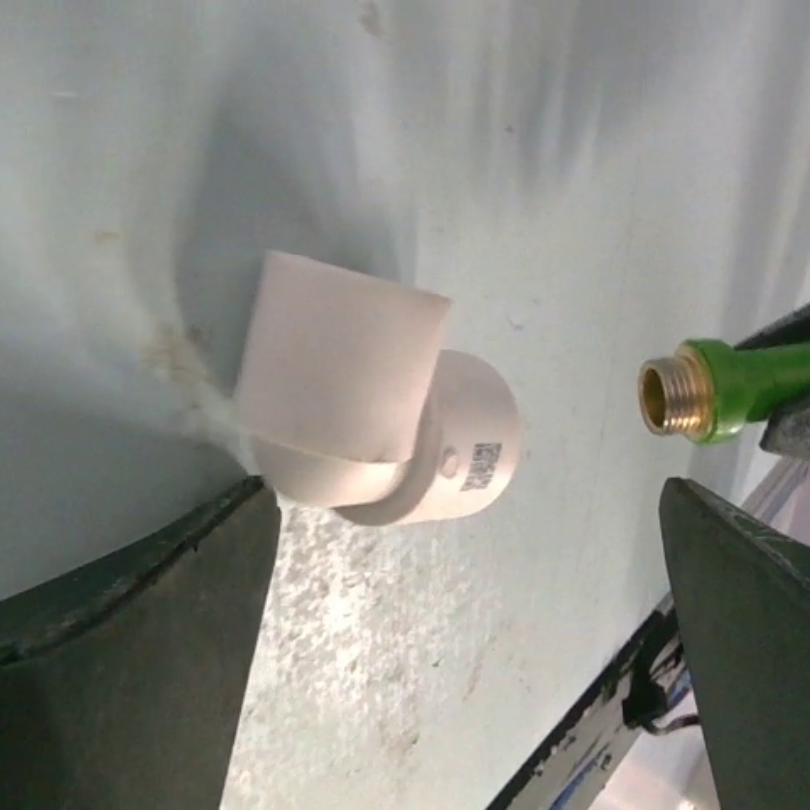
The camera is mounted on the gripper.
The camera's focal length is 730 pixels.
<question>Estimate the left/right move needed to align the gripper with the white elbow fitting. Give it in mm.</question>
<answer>Left 14 millimeters</answer>
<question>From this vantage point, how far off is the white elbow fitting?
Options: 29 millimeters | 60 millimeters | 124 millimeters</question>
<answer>124 millimeters</answer>
